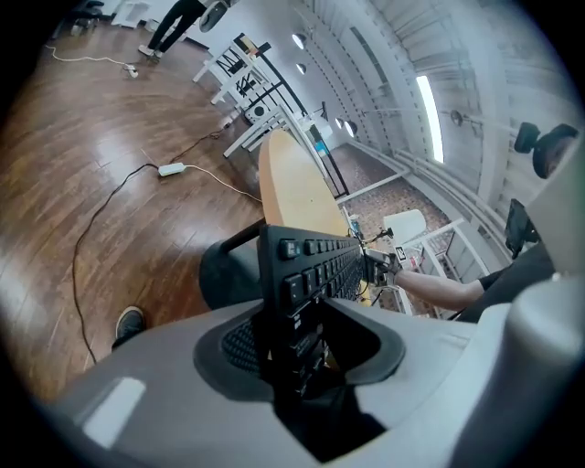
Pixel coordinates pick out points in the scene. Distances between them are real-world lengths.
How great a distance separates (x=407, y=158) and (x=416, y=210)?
3367 millimetres

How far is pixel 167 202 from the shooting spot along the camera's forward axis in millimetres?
651

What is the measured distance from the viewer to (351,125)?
3.276 metres

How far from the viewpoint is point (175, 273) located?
1.905 feet

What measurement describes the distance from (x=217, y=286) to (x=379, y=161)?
16.613 ft

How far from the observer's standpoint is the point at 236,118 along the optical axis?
1.739 metres

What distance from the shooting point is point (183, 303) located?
21.62 inches

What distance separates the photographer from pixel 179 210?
708 mm

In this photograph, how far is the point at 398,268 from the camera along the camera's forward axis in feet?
1.448

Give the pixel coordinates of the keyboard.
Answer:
(314, 266)

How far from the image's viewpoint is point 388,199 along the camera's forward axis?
8.816ft

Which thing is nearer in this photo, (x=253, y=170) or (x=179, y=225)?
(x=179, y=225)

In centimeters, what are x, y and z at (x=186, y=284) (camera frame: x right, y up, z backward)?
(-58.8, -27.9, -60.8)

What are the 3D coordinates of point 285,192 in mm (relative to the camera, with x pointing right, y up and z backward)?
(-16, 64, -212)

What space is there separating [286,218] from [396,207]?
3.111 meters

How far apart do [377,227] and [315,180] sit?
243.6 cm

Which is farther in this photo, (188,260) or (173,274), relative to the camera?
(188,260)

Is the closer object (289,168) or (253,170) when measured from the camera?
(289,168)
